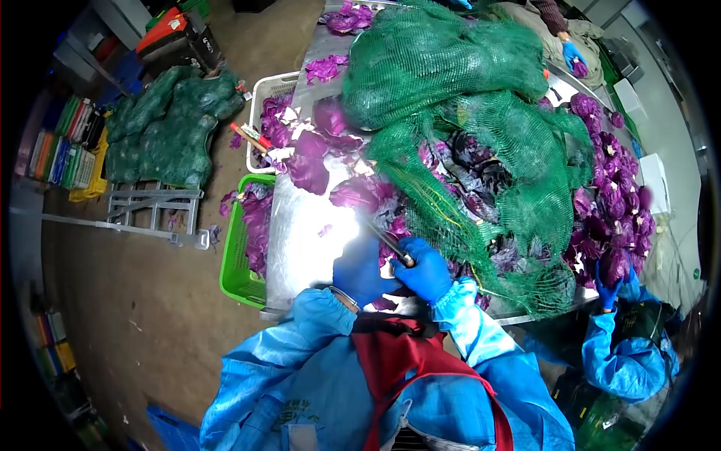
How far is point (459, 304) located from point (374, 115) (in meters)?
0.394

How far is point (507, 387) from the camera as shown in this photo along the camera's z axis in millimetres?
217

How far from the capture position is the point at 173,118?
927 mm

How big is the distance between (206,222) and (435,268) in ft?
4.288

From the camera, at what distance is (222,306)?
1109 millimetres

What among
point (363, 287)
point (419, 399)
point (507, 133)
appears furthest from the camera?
point (507, 133)

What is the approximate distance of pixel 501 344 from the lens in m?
0.292

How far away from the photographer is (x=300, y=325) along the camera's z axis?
12.45 inches

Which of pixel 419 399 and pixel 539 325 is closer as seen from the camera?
pixel 419 399

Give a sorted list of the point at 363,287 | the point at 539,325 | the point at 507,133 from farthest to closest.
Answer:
the point at 539,325 → the point at 507,133 → the point at 363,287

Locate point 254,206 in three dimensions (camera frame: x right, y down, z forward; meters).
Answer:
(-0.512, -0.101, 1.001)

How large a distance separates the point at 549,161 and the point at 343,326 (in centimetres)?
60.5

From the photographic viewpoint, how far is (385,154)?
0.482 meters

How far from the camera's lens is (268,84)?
3.387 feet

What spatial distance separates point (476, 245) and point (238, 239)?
39.43 inches

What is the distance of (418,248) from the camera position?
0.374m

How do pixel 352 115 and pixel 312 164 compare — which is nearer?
pixel 352 115

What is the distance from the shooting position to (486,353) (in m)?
0.292

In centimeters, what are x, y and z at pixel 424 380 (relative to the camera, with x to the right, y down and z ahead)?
(7.2, 17.7, 21.9)

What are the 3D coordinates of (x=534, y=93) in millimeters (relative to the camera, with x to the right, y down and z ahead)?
(477, -371, 427)

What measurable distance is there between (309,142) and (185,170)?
3.060ft

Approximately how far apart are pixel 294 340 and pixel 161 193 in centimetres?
125.2
